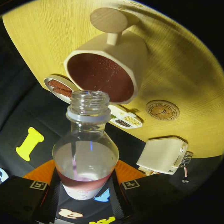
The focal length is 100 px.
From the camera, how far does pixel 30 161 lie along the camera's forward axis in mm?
492

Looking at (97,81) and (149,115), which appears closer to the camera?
(97,81)

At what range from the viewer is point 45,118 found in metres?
0.619

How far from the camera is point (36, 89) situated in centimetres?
68.7

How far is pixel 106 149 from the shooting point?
8.7 cm

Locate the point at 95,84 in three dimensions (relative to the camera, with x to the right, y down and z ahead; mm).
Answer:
(-22, -44, 141)

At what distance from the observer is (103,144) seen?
0.286ft

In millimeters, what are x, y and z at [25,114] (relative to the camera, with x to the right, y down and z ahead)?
(-675, 16, 603)

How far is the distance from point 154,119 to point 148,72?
21.0 cm

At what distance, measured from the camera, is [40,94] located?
674mm

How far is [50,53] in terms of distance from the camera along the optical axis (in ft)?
0.722

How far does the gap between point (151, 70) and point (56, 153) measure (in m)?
0.209

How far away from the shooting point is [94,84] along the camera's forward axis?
140 millimetres

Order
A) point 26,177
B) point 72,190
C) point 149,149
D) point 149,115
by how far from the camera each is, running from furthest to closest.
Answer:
point 149,149 > point 149,115 > point 72,190 > point 26,177

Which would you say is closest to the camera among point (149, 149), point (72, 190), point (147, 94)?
point (72, 190)

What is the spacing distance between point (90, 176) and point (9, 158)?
0.985 meters

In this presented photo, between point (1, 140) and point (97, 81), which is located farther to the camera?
point (1, 140)

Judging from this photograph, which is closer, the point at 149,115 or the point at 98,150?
the point at 98,150

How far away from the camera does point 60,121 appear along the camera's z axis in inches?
24.78

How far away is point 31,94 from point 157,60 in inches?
36.04

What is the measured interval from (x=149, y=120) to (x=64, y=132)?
1.726 ft

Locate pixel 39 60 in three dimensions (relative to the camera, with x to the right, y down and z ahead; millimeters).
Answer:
(-248, -228, 266)

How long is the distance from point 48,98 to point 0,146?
74.6cm
